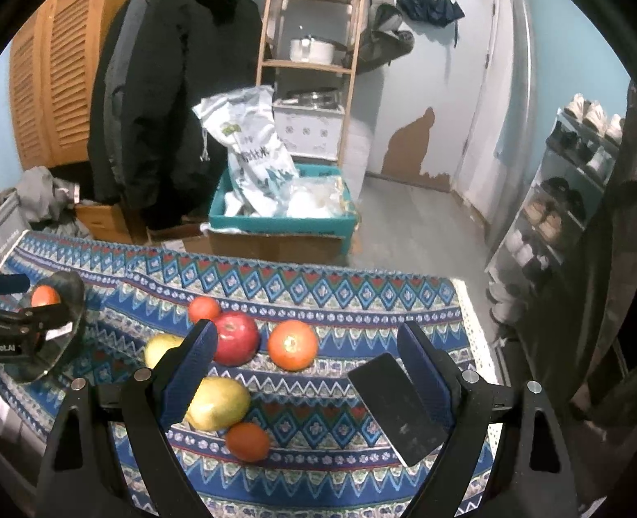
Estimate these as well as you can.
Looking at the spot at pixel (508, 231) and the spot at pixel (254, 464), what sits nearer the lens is the spot at pixel (254, 464).
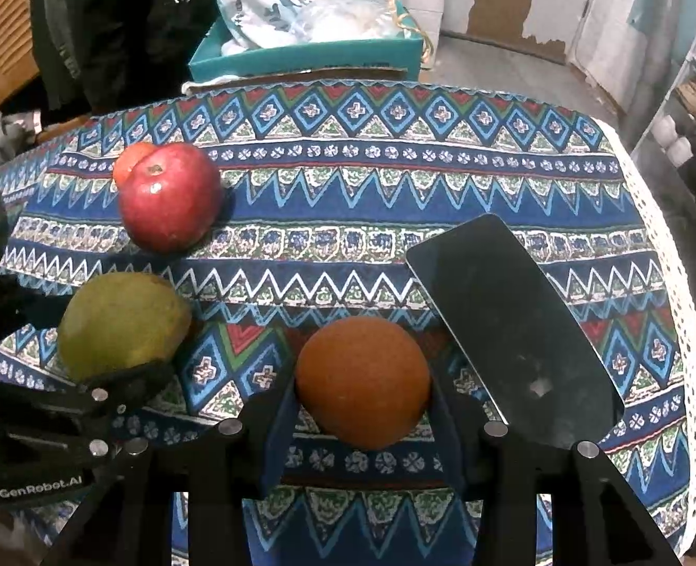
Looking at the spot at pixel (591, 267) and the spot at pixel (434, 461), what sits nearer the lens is the spot at pixel (434, 461).
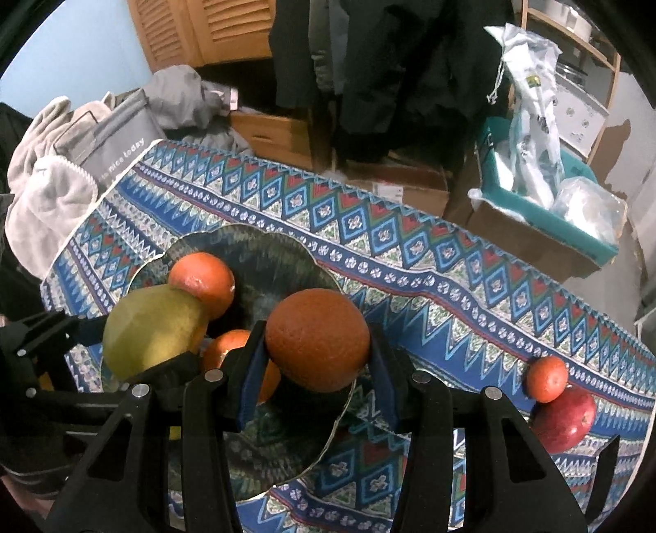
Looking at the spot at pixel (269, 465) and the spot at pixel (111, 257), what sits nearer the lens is the spot at pixel (269, 465).
